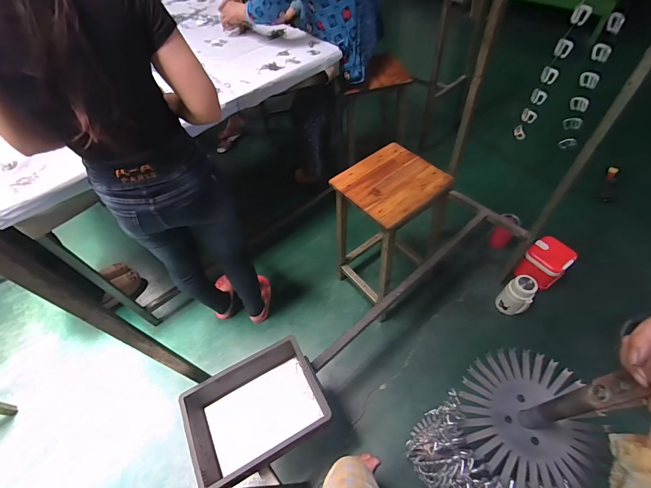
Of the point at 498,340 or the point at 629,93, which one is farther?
the point at 498,340

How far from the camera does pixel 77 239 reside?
1584 mm

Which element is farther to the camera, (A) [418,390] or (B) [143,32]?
(A) [418,390]

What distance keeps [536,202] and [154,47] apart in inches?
58.01

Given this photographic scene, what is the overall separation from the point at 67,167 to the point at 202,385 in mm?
747

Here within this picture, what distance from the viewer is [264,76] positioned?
1.157 meters

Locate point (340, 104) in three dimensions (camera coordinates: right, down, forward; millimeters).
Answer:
(71, -604, 1406)

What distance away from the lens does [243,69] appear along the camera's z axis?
1191 millimetres

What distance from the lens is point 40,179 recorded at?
2.987 feet

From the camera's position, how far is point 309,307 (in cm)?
143.0

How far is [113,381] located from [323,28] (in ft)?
5.549

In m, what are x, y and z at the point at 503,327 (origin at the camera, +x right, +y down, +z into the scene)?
(0.754, 0.355, 1.294)

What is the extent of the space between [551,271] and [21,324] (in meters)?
2.351

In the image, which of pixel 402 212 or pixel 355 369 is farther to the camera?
pixel 355 369

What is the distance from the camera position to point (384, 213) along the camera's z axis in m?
0.933

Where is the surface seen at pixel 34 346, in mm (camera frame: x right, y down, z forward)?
(-1301, 463, 1442)

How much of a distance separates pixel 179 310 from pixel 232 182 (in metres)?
1.061

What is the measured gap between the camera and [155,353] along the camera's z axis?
27.57 inches

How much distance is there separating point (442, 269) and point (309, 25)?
1125mm

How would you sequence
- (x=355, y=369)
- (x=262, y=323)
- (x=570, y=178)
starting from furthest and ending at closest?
(x=262, y=323) → (x=355, y=369) → (x=570, y=178)

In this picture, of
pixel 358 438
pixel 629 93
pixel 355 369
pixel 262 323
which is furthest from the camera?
pixel 262 323

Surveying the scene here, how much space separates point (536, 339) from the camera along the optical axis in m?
1.173

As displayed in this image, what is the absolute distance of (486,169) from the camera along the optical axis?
1799 millimetres
